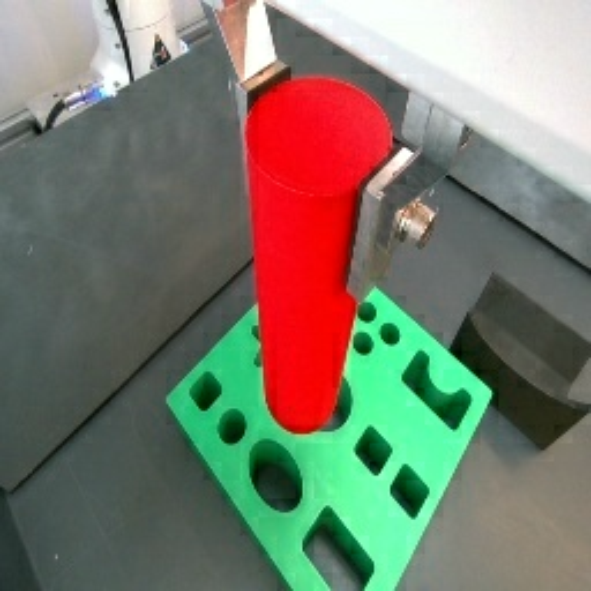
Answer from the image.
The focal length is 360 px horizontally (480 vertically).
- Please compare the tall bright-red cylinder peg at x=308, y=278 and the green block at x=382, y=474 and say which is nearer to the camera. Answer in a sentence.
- The tall bright-red cylinder peg is in front.
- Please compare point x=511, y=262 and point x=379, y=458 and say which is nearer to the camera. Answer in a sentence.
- Point x=379, y=458 is in front.
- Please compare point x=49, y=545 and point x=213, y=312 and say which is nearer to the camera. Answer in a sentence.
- Point x=49, y=545 is in front.
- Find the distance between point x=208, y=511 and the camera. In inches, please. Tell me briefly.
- Maybe 13.8 in.
